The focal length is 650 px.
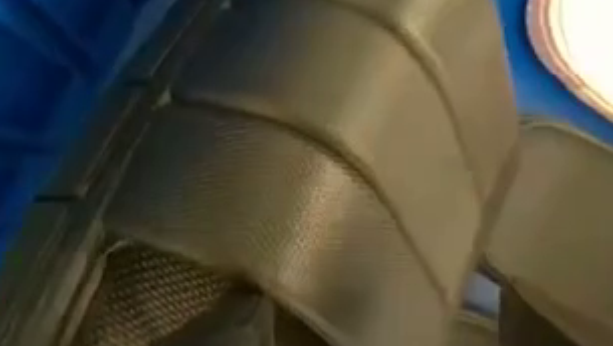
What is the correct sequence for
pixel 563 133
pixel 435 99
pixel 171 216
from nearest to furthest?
pixel 171 216 < pixel 435 99 < pixel 563 133

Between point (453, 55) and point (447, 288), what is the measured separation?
47 millimetres

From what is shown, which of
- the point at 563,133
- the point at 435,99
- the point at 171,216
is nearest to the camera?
the point at 171,216

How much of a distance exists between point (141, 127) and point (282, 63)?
27 millimetres

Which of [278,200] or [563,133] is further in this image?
[563,133]

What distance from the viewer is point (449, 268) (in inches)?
5.19

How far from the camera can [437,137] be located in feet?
0.421

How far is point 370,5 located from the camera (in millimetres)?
121

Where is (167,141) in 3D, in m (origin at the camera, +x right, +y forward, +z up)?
(-0.023, 0.113, 0.005)

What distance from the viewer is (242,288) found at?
104 mm

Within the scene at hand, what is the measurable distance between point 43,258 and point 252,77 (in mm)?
46

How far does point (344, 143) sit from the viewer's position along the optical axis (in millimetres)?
112

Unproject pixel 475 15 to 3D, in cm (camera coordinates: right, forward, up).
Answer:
(3.6, 13.7, 3.3)

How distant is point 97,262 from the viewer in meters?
0.109

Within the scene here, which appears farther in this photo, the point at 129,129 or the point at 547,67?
the point at 547,67

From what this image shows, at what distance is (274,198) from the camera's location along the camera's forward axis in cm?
10.7

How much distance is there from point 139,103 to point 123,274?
0.031 m

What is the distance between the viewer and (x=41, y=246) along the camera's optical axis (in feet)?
0.362

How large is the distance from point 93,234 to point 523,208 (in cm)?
22.2

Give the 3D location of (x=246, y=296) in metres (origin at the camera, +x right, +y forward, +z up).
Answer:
(-0.009, 0.097, -0.018)

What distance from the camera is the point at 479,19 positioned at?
137 millimetres
